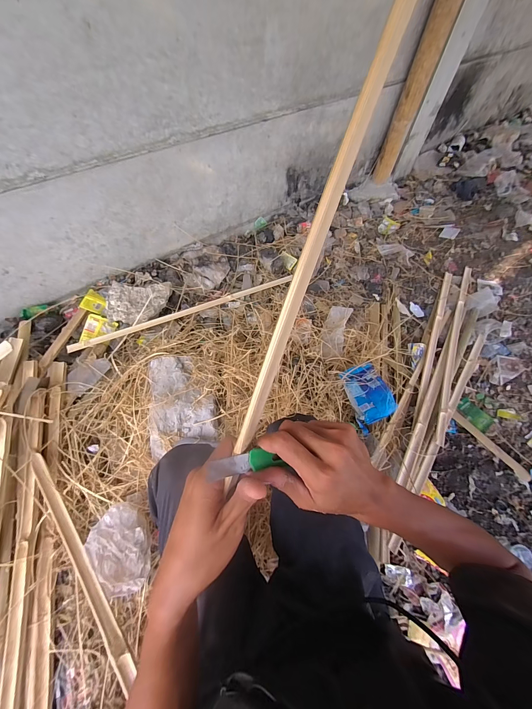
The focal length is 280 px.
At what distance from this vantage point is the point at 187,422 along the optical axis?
837 millimetres

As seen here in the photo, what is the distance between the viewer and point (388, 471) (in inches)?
32.47

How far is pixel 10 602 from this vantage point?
63.6cm

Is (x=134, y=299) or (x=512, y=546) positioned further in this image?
(x=134, y=299)

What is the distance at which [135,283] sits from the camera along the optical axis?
3.681 feet

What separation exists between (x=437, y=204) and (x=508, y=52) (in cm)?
81.6

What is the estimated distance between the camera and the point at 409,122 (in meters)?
1.309

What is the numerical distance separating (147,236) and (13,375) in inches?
25.70

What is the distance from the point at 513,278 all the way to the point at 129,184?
1.567 m

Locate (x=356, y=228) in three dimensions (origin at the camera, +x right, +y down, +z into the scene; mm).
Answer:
(463, -641, 1426)

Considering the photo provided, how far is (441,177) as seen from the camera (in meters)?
1.584

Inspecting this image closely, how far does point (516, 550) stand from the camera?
2.527 ft

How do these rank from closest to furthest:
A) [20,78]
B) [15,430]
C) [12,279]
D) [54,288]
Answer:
[20,78], [15,430], [12,279], [54,288]

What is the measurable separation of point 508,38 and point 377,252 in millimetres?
1247

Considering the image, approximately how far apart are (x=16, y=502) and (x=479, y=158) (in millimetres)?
2577

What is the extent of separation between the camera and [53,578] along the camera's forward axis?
68.0 cm

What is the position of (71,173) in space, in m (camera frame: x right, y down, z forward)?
(-0.560, -0.522, 0.806)

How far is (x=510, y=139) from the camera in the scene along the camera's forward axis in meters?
1.670

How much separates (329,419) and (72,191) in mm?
1034

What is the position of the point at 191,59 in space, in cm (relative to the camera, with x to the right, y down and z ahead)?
(-20.8, -82.0, 77.7)

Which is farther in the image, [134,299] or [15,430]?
[134,299]

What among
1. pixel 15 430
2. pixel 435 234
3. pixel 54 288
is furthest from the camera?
pixel 435 234
